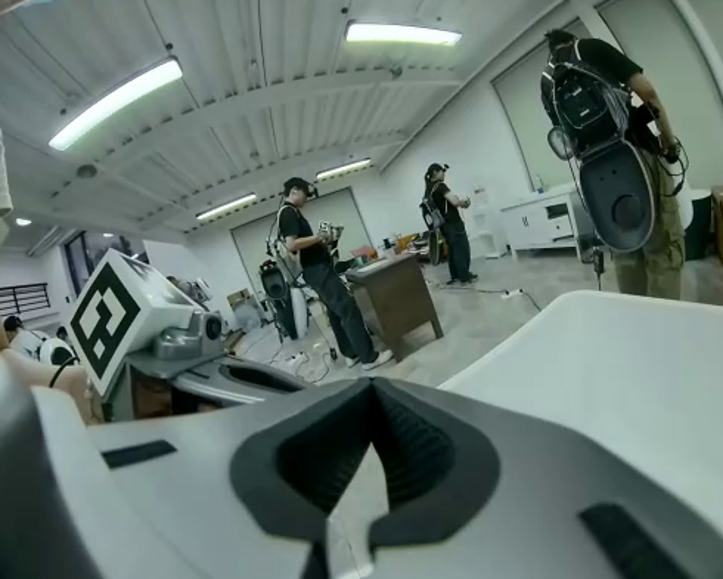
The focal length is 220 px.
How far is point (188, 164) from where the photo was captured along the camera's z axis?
8.135ft

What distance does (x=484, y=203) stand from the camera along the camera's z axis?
3143 mm

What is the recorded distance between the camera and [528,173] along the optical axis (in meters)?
2.46

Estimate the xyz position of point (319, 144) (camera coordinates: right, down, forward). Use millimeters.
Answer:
(-805, -2666, 3591)

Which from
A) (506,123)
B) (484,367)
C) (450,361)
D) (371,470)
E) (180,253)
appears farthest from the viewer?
(180,253)

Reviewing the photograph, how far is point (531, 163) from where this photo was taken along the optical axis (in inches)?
92.64

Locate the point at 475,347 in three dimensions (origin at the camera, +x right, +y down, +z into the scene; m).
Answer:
(0.861, 0.455, 1.561)

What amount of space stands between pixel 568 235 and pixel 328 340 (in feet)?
10.61

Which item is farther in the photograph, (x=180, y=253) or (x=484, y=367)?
(x=180, y=253)

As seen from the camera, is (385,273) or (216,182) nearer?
(385,273)

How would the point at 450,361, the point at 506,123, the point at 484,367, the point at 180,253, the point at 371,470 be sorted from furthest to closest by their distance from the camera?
1. the point at 180,253
2. the point at 506,123
3. the point at 450,361
4. the point at 371,470
5. the point at 484,367

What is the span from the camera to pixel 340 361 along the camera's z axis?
7.453 ft

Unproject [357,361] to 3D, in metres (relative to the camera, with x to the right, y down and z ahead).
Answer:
(-0.038, 0.686, 2.102)

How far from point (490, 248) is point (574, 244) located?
1.50 metres

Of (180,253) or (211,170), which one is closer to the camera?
(211,170)

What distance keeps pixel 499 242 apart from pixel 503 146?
152.1 cm

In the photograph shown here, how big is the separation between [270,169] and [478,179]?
3775 mm

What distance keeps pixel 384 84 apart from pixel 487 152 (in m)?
1.94

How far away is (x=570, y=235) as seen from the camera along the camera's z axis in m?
1.91

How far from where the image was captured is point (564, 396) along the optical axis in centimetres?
54.3

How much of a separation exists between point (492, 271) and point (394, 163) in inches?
149.09

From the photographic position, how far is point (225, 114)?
173.9 centimetres

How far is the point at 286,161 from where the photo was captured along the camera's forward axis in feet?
12.20
